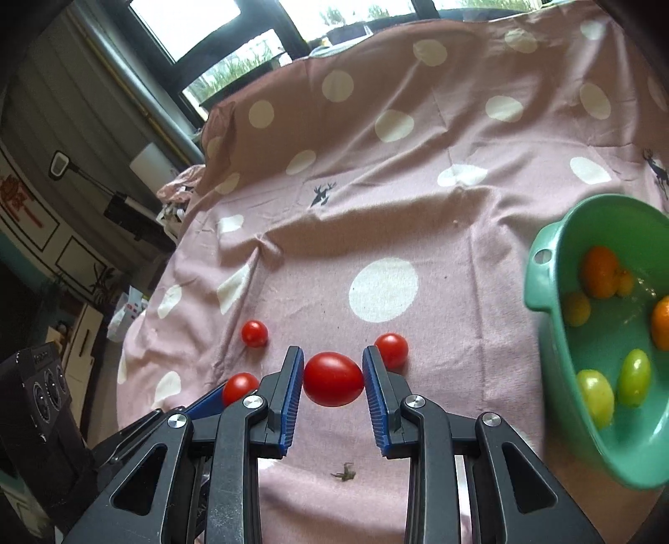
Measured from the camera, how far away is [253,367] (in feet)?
0.827

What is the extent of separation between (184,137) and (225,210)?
0.804 metres

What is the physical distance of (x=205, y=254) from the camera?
426 mm

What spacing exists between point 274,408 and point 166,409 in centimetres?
27.8

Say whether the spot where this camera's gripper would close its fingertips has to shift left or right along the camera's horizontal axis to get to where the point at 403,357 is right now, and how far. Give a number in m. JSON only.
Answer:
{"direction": "right", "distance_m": 0.050}

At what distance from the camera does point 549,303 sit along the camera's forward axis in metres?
0.095

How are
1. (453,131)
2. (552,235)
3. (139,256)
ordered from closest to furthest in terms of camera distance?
(552,235)
(453,131)
(139,256)

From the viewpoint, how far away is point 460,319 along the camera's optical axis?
18.2 cm

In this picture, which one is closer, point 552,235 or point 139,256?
point 552,235

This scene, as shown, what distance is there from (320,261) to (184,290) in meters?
0.262

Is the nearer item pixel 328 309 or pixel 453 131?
pixel 328 309

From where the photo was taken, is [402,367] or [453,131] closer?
[402,367]

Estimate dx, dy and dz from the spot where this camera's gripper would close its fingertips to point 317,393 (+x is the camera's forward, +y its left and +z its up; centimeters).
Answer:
(-1.5, 0.9, -1.3)

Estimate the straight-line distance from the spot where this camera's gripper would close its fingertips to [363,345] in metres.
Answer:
0.093

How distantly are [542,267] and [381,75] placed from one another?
455 millimetres

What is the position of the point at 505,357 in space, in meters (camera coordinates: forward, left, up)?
(0.136, -0.112, -0.045)

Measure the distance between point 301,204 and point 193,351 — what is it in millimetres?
266

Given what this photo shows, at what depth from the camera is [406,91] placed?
342mm

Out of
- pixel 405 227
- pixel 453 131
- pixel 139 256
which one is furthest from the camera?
pixel 139 256

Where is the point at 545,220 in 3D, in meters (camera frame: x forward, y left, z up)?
(0.168, -0.190, 0.060)

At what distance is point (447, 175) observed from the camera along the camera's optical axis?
0.283 m

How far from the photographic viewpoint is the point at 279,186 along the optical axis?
1.455 ft

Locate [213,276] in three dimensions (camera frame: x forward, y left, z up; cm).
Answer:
(35.5, 17.8, 1.6)

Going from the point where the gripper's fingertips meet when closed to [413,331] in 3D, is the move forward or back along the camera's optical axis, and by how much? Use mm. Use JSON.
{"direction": "forward", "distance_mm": 74}

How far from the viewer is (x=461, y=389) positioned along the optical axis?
0.150 m

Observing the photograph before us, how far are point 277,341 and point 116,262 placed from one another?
7.588 feet

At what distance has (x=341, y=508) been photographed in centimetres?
12.3
